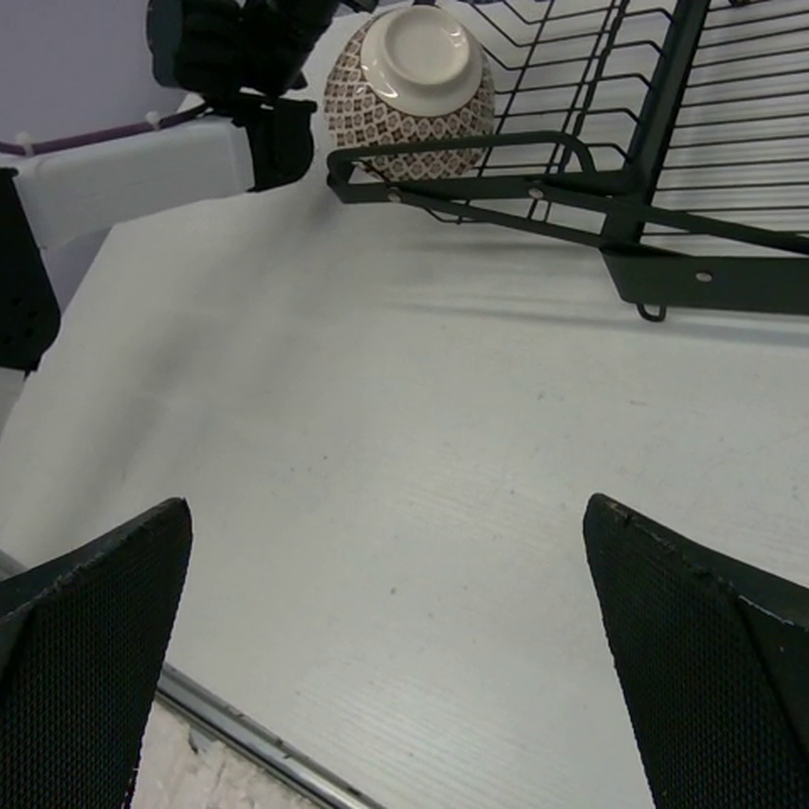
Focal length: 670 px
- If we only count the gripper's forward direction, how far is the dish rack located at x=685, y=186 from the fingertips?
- around 325 mm
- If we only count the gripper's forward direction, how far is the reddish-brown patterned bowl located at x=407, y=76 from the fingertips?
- around 311 mm
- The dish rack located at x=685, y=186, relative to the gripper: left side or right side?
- right
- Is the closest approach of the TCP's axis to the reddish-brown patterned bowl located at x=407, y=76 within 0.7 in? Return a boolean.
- false
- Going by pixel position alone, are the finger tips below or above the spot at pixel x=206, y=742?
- above
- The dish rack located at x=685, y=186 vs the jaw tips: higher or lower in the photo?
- higher
